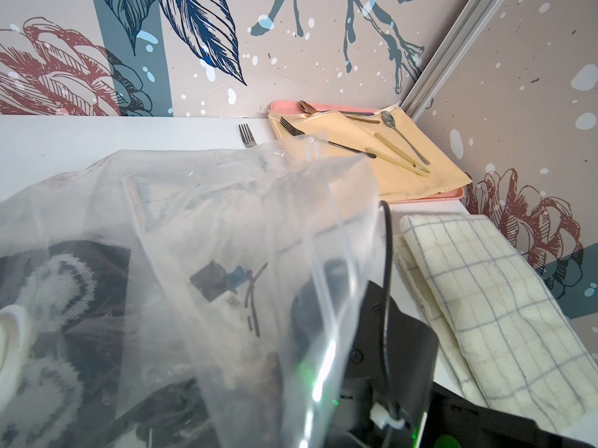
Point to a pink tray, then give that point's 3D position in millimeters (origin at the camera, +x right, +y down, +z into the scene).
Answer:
[423,199], at (241, -46, 516)

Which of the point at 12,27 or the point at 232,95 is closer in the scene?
the point at 12,27

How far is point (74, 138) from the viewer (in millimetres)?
347

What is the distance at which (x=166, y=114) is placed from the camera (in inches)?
17.97

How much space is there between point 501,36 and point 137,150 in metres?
0.676

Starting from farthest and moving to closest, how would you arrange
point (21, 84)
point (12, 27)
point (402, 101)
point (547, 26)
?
point (402, 101) > point (547, 26) > point (21, 84) > point (12, 27)

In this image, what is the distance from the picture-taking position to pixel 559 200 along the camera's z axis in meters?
0.471

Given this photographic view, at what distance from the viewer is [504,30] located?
498 mm

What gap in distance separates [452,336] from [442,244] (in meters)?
0.116

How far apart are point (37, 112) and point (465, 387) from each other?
720 mm

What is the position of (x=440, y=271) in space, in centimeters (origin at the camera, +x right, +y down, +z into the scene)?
(19.1, 6.0, 36.1)

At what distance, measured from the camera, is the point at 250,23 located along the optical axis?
41.5 centimetres

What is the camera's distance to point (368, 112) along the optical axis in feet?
2.080

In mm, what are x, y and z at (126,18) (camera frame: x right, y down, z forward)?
(-252, -282, 342)

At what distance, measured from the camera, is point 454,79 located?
58.7 cm

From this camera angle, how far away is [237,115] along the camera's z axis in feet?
1.712

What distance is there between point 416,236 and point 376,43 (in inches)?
16.01

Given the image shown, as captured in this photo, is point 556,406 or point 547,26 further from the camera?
point 547,26
